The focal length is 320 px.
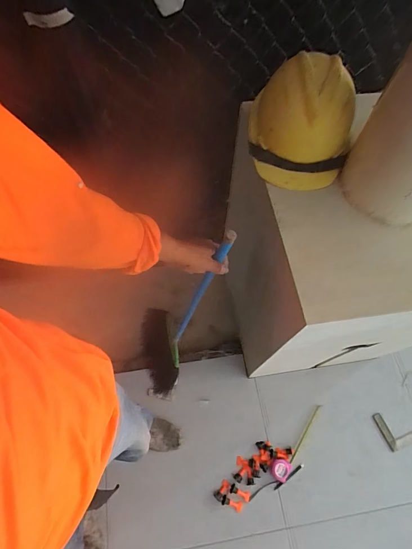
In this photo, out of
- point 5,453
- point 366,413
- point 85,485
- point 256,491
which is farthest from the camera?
point 366,413

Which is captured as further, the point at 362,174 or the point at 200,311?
the point at 200,311

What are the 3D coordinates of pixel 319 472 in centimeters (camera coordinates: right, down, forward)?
(43.2, 75.2, 121.3)

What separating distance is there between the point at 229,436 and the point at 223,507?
0.223 meters

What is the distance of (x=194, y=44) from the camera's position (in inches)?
30.12

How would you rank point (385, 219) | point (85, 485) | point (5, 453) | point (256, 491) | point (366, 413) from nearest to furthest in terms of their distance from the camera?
point (5, 453) → point (85, 485) → point (385, 219) → point (256, 491) → point (366, 413)

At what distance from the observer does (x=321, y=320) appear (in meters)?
0.577

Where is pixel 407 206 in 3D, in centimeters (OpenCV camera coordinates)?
(38.4, -13.1, 61.1)

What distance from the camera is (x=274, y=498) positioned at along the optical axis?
3.765 feet

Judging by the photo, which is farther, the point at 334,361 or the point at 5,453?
the point at 334,361

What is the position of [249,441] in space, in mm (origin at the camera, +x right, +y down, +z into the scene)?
(165, 635, 1215)

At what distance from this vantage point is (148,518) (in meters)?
1.087

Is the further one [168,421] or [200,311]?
[200,311]

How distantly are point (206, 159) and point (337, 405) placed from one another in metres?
1.093

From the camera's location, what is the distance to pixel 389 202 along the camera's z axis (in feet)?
2.009

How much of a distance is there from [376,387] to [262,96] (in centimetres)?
121.8

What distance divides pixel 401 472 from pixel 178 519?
85.1cm

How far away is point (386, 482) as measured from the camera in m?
1.208

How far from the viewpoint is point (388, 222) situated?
2.175ft

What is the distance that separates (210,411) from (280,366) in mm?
327

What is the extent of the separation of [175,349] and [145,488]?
1.600 feet

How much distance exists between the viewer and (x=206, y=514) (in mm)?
1115

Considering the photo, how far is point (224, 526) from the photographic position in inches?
43.43
